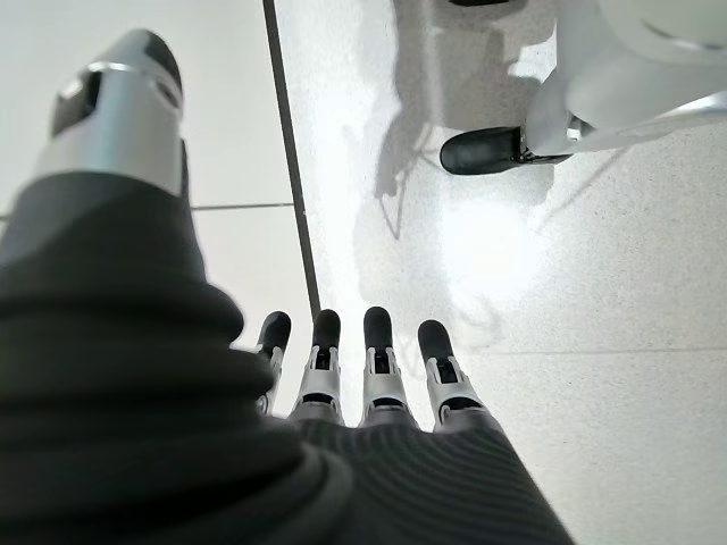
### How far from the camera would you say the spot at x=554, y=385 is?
Approx. 21.5 inches

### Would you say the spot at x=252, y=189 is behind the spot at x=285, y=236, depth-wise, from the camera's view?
No

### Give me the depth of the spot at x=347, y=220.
Approx. 23.6 inches

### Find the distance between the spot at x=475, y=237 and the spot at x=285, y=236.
Approx. 11.6 inches

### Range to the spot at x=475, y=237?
Approx. 22.0 inches

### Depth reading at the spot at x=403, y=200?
Approx. 22.8 inches

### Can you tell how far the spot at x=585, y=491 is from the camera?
Approx. 21.5 inches

